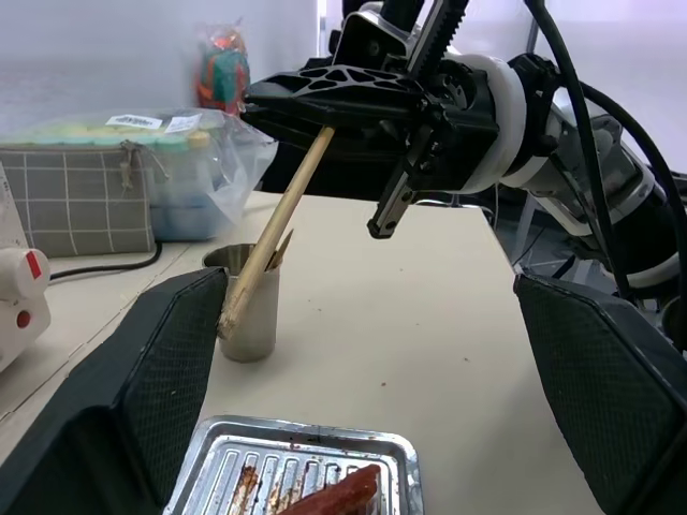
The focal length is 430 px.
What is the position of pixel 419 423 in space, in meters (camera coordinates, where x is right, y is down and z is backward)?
(0.058, 0.114, -0.297)

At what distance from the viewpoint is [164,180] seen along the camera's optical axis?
49.7 cm

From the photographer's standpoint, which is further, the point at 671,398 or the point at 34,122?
the point at 34,122

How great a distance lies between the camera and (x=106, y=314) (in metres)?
0.40

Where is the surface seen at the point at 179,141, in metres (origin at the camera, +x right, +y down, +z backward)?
(-0.182, -0.140, -0.498)

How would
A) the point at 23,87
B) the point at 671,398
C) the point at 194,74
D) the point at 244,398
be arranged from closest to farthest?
the point at 671,398
the point at 244,398
the point at 23,87
the point at 194,74

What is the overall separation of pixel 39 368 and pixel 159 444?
13.23 inches

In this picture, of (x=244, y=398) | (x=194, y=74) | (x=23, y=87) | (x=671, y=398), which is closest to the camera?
(x=671, y=398)

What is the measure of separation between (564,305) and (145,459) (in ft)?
0.25

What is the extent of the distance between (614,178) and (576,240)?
0.05m

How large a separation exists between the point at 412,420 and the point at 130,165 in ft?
1.35

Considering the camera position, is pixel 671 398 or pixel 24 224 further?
pixel 24 224

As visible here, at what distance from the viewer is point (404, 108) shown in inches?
6.88

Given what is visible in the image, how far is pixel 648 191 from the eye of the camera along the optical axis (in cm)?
25.4

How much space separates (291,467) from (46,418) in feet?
0.75

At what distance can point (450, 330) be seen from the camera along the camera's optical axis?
39.9 centimetres

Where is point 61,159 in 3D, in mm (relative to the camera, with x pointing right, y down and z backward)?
(-312, -116, -486)

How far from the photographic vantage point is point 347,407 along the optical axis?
0.31m

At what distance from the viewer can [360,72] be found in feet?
0.57

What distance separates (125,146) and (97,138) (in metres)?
0.05

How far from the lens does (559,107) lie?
0.708ft

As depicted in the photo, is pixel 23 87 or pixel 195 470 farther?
pixel 23 87

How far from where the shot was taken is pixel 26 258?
286 mm
